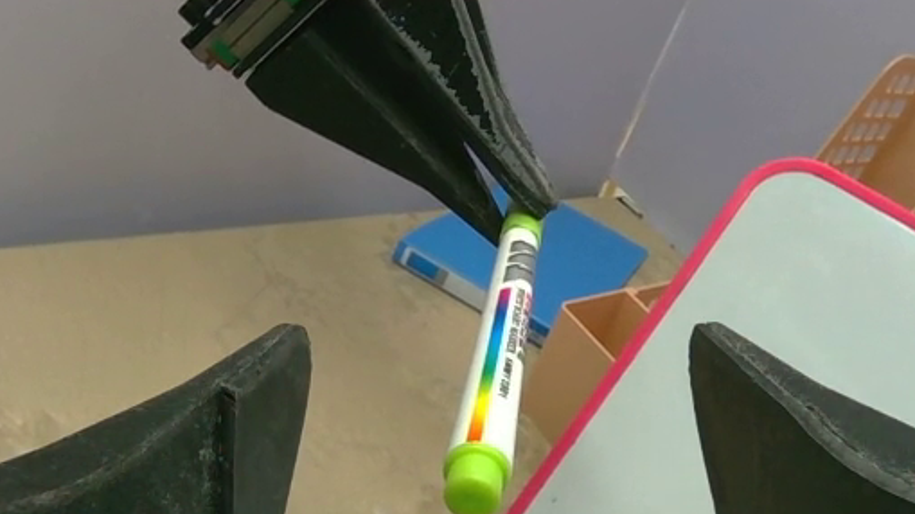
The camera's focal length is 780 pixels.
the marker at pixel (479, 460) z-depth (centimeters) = 12
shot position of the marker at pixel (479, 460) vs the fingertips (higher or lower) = lower
